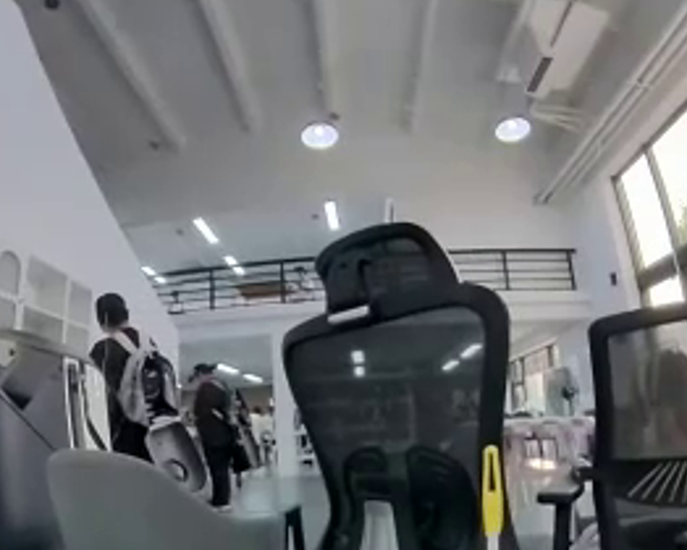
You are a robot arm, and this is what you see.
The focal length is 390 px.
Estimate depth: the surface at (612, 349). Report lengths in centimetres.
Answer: Maybe 68.6 centimetres.
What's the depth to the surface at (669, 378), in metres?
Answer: Its depth is about 0.629 metres.
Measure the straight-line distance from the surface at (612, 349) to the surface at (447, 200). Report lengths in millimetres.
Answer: 5899 millimetres
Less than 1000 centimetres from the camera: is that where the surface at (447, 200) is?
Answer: yes
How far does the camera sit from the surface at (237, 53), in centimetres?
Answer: Estimated at 508.8 centimetres.
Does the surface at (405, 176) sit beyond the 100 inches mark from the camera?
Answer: yes
